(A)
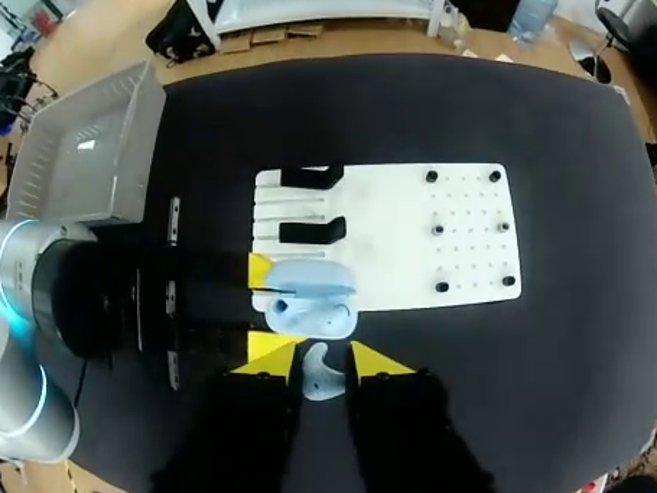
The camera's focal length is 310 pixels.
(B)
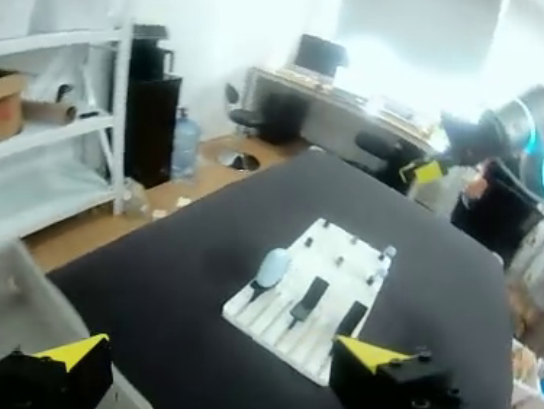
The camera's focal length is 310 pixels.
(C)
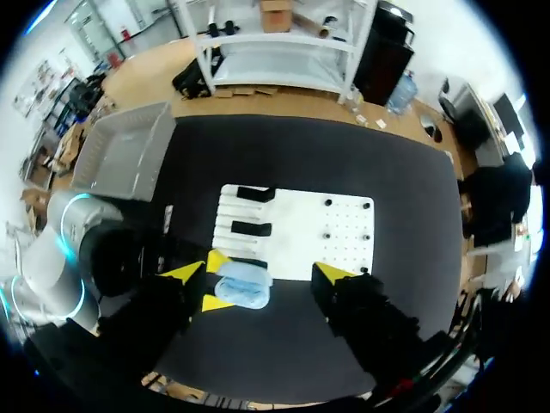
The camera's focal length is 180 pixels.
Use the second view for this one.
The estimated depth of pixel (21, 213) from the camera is 1.11 m.
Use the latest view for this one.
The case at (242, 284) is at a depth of 0.15 m.
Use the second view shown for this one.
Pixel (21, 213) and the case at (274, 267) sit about 1.41 m from each other.
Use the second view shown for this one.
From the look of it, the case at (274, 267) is 0.37 m from the camera.
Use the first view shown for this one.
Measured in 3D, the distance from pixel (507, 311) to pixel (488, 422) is 0.13 m.
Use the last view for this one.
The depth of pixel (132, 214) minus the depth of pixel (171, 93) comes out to -1.13 m.
